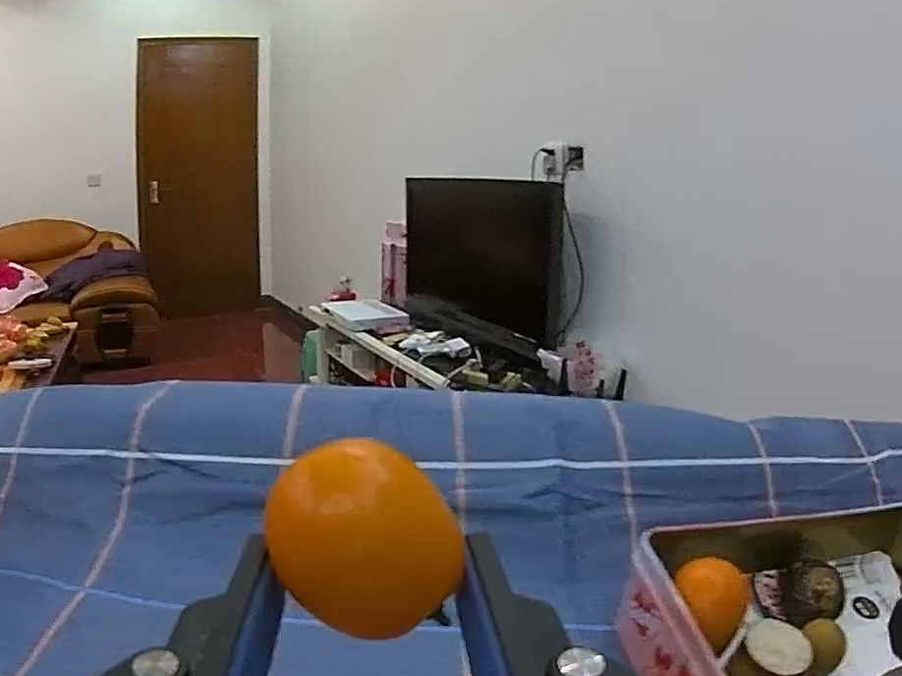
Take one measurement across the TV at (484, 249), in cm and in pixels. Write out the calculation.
Real span ≈ 48.6 cm
Edge pixels: (484, 342), (485, 178)
Apparent span = √((485 − 484)² + (342 − 178)²) = 164 px
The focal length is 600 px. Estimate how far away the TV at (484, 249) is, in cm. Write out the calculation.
Distance from the camera = focal length × real span / apparent span = 600 × 48.6 / 164 = 177.8 cm
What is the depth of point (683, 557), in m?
0.243
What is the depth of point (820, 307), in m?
0.931
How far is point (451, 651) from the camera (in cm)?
23.5
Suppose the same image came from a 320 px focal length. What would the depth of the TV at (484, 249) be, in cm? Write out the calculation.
Distance from the camera = focal length × real span / apparent span = 320 × 48.6 / 164 = 94.8 cm
